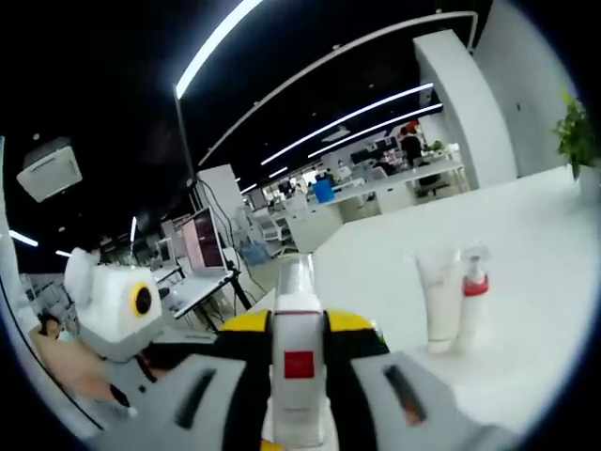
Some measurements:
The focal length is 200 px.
> Estimate how far from the lens pixel <290, 363> is. Give it in meters. Roughly is fine. Reply in plain English.
0.08 m from the camera.
> Is pixel <353, 240> nearer the camera than pixel <395, 121>, or is it the reverse? Reply in plain English.
It's pixel <353, 240>.
> How long would a straight line from pixel <178, 201> to pixel <353, 240> be, in meters? Roughly is fine. Reply in plain English.
Approximately 0.74 m.
> Depth ordering question: pixel <205, 264> in front of pixel <178, 201> relative to the camera? Write 1 for yes and 0 for no.
0
> Quick one: depth of pixel <447, 109>, in meters? Roughly is fine. Reply in plain English.
About 1.77 m.
